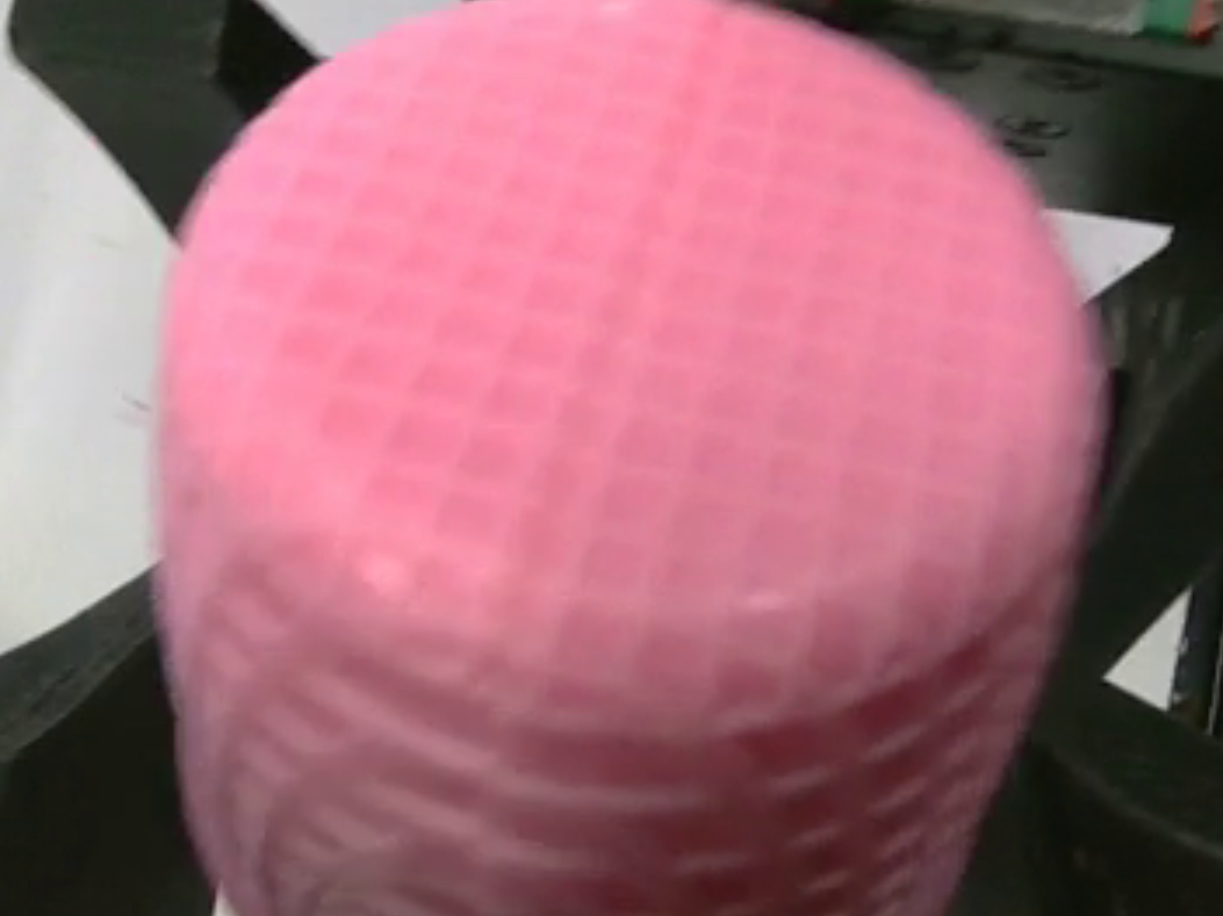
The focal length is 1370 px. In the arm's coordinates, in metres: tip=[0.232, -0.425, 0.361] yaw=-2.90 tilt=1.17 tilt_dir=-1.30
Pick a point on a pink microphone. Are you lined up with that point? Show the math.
Pink microphone: at (465, 632)
Spot straight below the gripper: (652, 727)
Error right in the image ≈ 0.005 m, ignoring height (the point only appears left of the landing spot because of the viewpoint)
Error up in the image ≈ -0.018 m, ignoring height (the point only appears above the landing spot because of the viewpoint)
Image right, in the arm's axes = (cos(yaw), sin(yaw)) = (cos(-2.90), sin(-2.90)) = (-0.971, -0.239)
Image up, in the arm's axes = (-sin(yaw), cos(yaw)) = (0.239, -0.971)
Move = error right × image right + error up × image up = 0.005 × (-0.971, -0.239) + (-0.018) × (0.239, -0.971) = (-0.009, 0.016) m
New position = tip + move = (0.232, -0.425) + (-0.009, 0.016) = (0.223, -0.409) m
Distance to move = √((-0.009)² + 0.016²) = 0.018 m
Lined up (within 0.02 m)? 0.018 < 0.02, so yes
